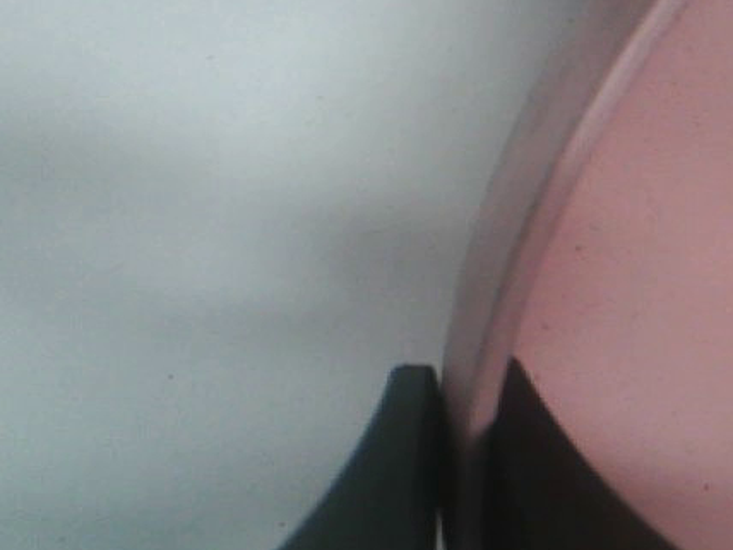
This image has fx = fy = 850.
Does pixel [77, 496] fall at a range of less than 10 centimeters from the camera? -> No.
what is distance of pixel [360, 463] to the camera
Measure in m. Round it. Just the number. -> 0.09
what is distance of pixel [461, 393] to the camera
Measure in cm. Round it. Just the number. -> 10
